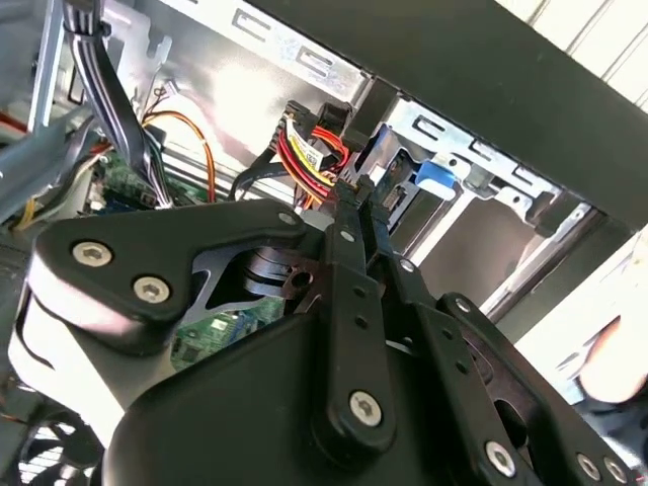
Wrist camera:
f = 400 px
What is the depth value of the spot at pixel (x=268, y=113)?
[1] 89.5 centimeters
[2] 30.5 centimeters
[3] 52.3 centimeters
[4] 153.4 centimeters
[2]
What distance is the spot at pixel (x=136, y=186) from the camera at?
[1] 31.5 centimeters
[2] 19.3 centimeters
[1]
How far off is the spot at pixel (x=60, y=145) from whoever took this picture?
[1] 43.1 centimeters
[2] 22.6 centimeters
[2]
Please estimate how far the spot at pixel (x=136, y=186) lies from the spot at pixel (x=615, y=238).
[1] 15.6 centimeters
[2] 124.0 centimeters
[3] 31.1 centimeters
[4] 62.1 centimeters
[3]
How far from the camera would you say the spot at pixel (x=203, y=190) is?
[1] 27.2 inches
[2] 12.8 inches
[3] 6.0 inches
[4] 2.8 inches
[2]
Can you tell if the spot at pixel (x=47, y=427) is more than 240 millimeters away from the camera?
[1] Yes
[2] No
[1]
